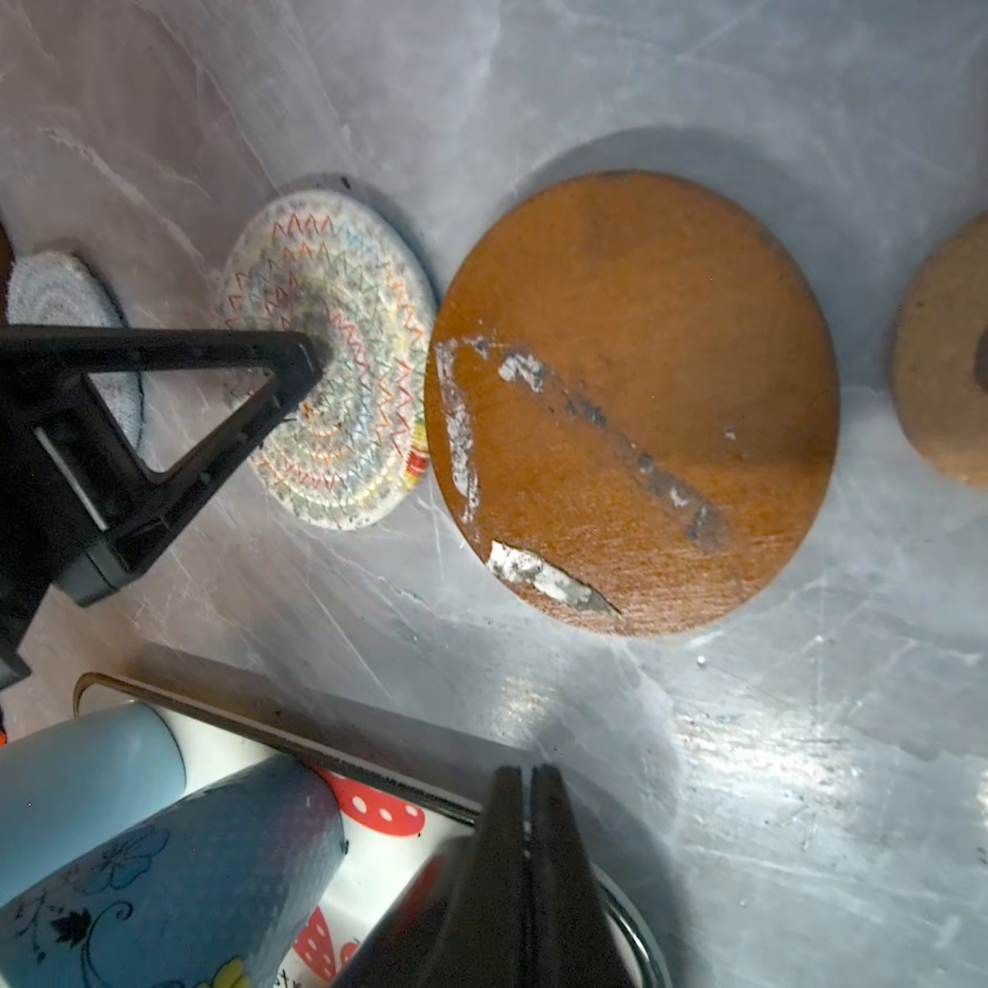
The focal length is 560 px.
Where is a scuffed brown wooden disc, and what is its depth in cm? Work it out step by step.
Position in the image: (633, 389)
Edges: (426, 403), (838, 403)
Apparent size = 838 - 426 = 412 px
Real size: about 10.7 cm
Depth = focal length * real size / apparent size = 560 * 10.7 / 412 = 14.5 cm
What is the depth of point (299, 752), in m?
0.23
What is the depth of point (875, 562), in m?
0.13
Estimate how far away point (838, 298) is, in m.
0.12
